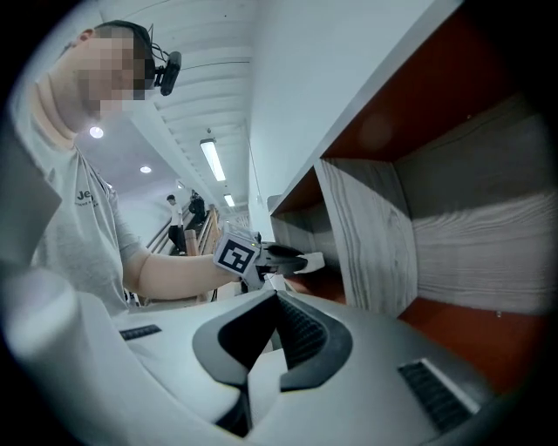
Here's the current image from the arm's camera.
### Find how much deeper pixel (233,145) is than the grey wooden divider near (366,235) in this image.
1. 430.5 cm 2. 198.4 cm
2. 198.4 cm

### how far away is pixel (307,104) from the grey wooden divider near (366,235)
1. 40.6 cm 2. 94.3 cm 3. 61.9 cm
1. 40.6 cm

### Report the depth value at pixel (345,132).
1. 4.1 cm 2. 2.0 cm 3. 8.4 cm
3. 8.4 cm

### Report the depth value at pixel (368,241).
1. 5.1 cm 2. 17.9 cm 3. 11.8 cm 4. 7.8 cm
3. 11.8 cm

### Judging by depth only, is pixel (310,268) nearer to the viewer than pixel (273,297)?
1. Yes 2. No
2. No

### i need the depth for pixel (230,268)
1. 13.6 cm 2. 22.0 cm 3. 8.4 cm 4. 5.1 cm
2. 22.0 cm

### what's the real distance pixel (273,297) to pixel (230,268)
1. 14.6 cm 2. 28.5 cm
1. 14.6 cm

